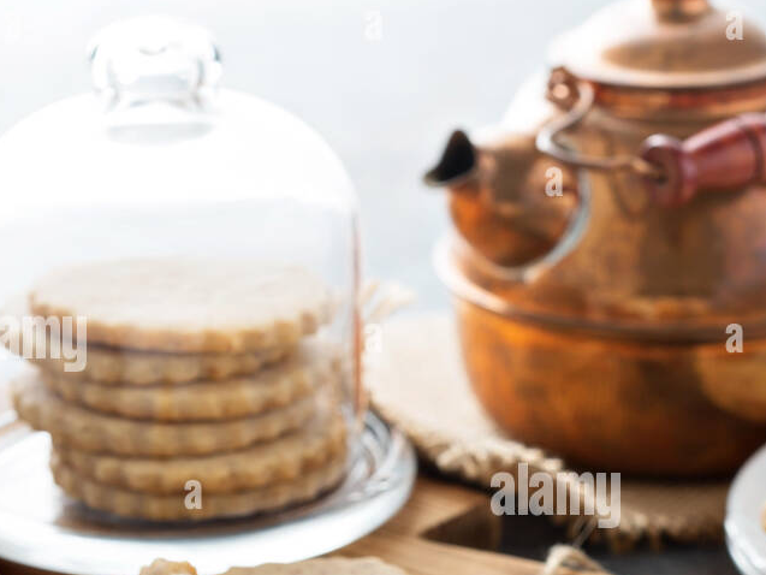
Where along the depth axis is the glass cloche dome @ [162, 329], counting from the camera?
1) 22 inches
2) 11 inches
1) 22 inches
